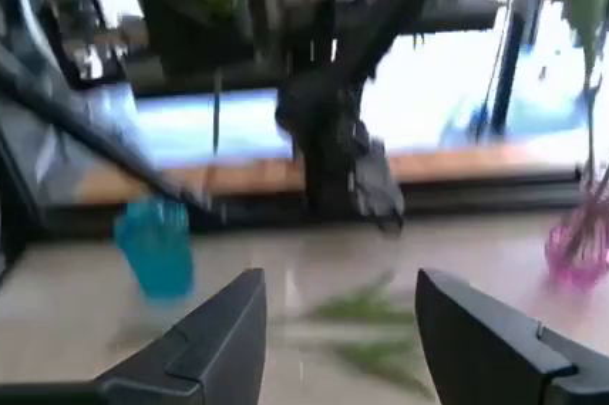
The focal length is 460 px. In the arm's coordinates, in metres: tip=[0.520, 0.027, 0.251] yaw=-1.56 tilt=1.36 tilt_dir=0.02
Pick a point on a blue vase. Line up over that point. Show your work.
Blue vase: at (157, 245)
Going straight down, the gripper lands: below the picture
Error right in the picture ≈ -0.160 m
Error up in the picture ≈ 0.257 m
Picture right, in the arm's axes = (cos(yaw), sin(yaw)) = (cos(-1.56), sin(-1.56)) = (0.011, -1.000)
Picture up, in the arm's axes = (-sin(yaw), cos(yaw)) = (1.000, 0.011)
Move = error right × picture right + error up × picture up = -0.160 × (0.011, -1.000) + 0.257 × (1.000, 0.011) = (0.255, 0.163) m
New position = tip + move = (0.520, 0.027) + (0.255, 0.163) = (0.775, 0.190) m
Distance to move = √(0.255² + 0.163²) = 0.303 m
Lined up already (within 0.02 m)? 0.303 ≥ 0.02, so no
